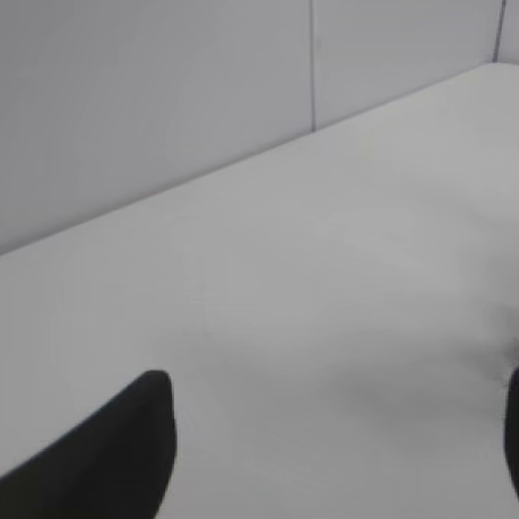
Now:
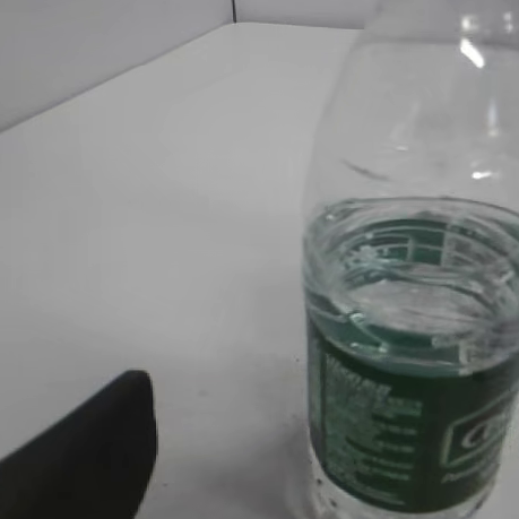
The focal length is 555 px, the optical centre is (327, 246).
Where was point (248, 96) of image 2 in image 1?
[500, 126]
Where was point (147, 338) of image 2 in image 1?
[420, 274]
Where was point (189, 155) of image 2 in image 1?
[450, 165]
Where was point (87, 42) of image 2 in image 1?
[385, 72]
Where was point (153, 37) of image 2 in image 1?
[429, 71]
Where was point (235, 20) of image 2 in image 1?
[495, 61]
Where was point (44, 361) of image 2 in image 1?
[359, 272]
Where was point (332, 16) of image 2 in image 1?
out of view
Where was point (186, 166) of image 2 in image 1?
[447, 173]
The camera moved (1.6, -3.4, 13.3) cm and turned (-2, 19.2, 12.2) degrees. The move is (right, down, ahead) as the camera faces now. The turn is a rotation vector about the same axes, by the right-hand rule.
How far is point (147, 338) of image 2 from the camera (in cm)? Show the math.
In image 1: (420, 274)
Lens distortion: small
Corrected for the turn = (420, 274) rotated by (2, -19.2, -12.2) degrees = (235, 254)
Parallax in x = 235 − 147 = 88 px
Pixels from centre = 235 − 327 = -92 px
Depth = (focal length × move right − pixels from centre × move ahead) ÷ parallax = (555 × 1.6 − (-92) × 13.3) ÷ 88 = (888 − (-1223.6)) ÷ 88 = 2111.6 ÷ 88 = 24.0 cm
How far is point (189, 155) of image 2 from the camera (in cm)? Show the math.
In image 1: (450, 165)
Lens distortion: small
Corrected for the turn = (450, 165) rotated by (2, -19.2, -12.2) degrees = (241, 142)
Parallax in x = 241 − 189 = 52 px
Pixels from centre = 241 − 327 = -86 px
Depth = (focal length × move right − pixels from centre × move ahead) ÷ parallax = (555 × 1.6 − (-86) × 13.3) ÷ 52 = (888 − (-1143.8)) ÷ 52 = 2031.8 ÷ 52 = 39.1 cm
